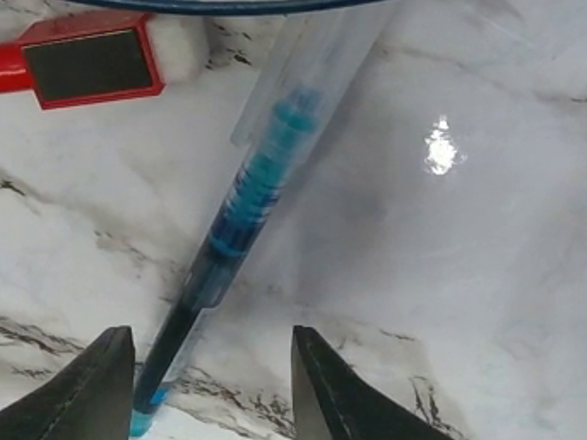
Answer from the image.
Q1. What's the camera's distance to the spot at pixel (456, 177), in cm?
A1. 13.4 cm

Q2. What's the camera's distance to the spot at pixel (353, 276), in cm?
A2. 15.1 cm

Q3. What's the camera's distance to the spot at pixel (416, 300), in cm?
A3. 15.4 cm

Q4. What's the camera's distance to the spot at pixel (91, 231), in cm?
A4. 15.0 cm

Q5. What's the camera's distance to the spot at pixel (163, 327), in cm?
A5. 16.6 cm

